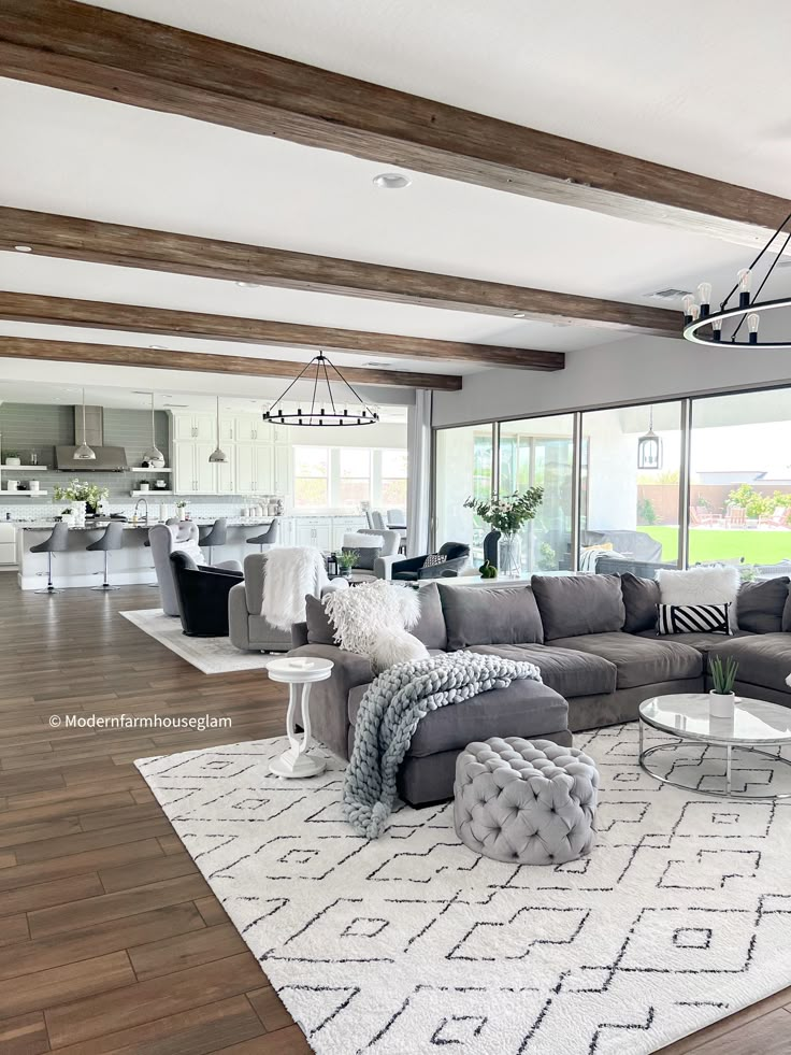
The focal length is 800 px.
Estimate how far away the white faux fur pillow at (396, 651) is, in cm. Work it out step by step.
Edge pixels: (370, 661), (424, 645)
Real size: about 28.2 cm
Size in the image = sqrt((424 - 370)^2 + (661 - 645)^2) = 56 px
Depth = focal length * real size / size in the image = 800 * 28.2 / 56 = 402.9 cm
